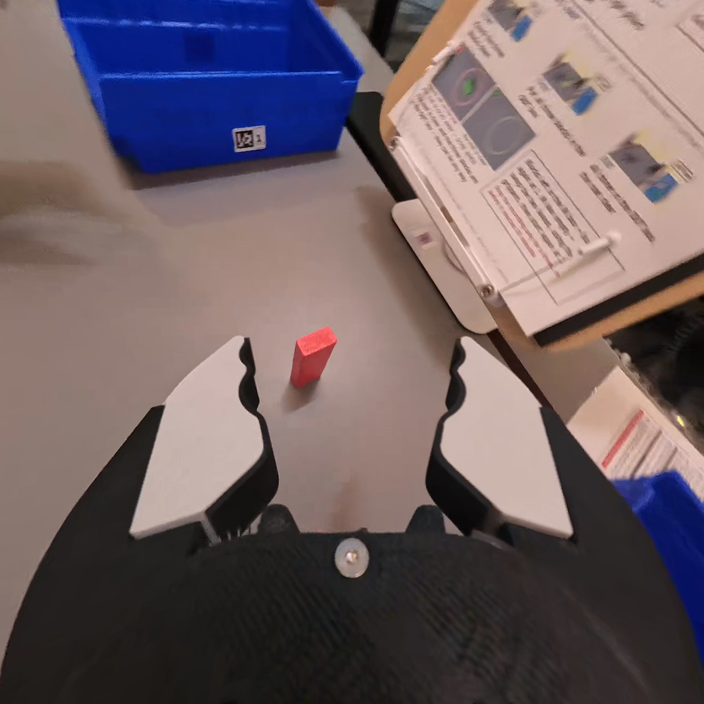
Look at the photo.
In terms of distance to the camera, between the surface at 340,255 and the surface at 462,253 the larger belongs to the surface at 340,255.
In terms of distance to the camera, between the surface at 246,68 and the surface at 444,619 the larger belongs to the surface at 246,68.
In terms of distance to the camera, between the surface at 623,390 and the surface at 39,186 the larger belongs to the surface at 623,390.
The surface at 623,390 and the surface at 39,186 sit about 29.1 inches from each other.
